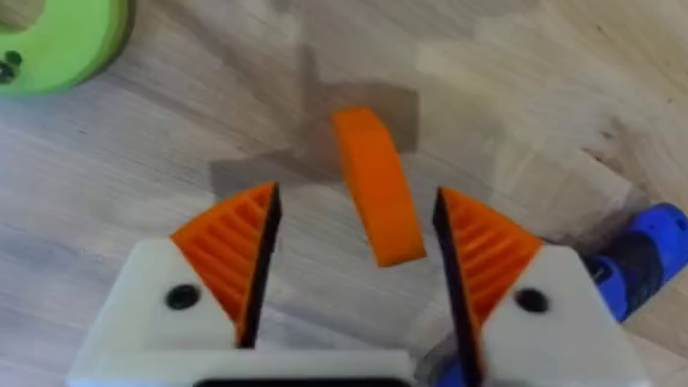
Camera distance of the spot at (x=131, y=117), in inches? roughly 8.5 inches
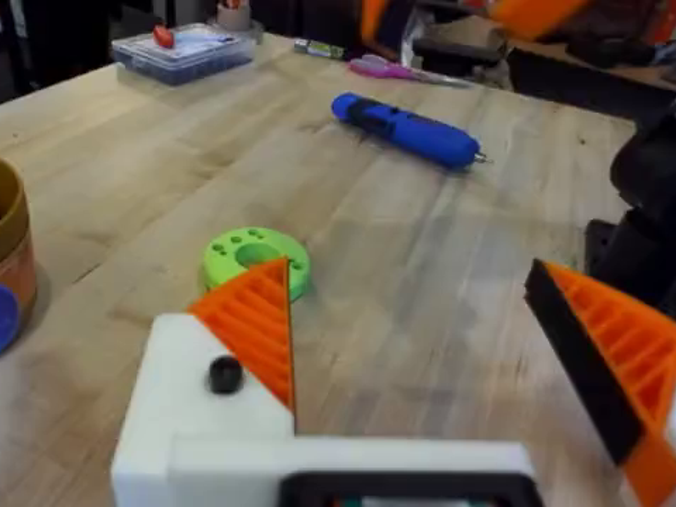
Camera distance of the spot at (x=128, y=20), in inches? roughly 92.7 inches
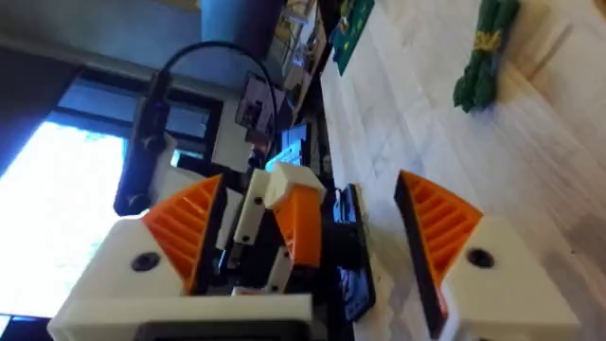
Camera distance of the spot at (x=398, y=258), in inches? roughly 16.1 inches
